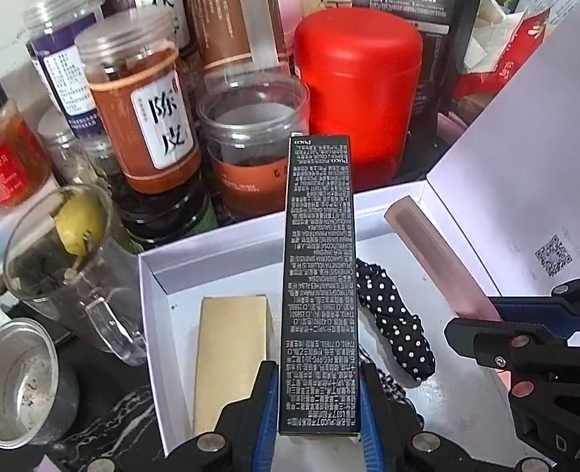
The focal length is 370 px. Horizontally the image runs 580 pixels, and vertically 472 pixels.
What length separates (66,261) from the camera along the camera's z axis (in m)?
0.278

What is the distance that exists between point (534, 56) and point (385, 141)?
5.64 inches

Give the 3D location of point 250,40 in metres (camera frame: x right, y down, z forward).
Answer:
(-0.026, -0.122, 0.204)

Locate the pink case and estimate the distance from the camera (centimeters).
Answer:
(436, 256), 15.1 centimeters

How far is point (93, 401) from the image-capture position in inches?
9.10

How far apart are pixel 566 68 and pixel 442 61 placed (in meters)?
0.168

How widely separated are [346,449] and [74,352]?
0.747ft

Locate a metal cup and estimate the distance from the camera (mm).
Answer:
[15,381], 226 mm

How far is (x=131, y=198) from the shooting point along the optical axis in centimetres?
24.5

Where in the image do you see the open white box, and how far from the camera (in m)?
[161, 351], 0.217 m

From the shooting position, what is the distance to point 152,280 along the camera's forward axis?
0.249 m

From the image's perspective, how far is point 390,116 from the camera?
10.76 inches

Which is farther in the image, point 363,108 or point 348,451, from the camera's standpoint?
point 363,108

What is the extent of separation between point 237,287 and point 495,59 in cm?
33.0

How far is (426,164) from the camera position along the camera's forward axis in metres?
0.363

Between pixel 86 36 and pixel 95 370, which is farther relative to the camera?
pixel 95 370

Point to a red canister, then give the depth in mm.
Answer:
[358,77], 240 mm

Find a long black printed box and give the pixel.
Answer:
(319, 280)

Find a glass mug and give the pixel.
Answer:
[66,256]

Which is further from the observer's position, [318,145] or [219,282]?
[219,282]

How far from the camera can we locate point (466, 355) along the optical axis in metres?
0.139

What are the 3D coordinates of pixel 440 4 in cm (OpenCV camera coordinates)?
(13.2, -21.9, 26.9)

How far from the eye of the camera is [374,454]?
0.250ft
